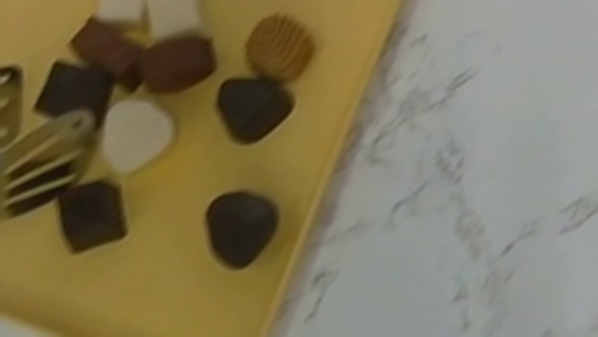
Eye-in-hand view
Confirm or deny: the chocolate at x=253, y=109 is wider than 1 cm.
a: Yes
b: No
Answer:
a
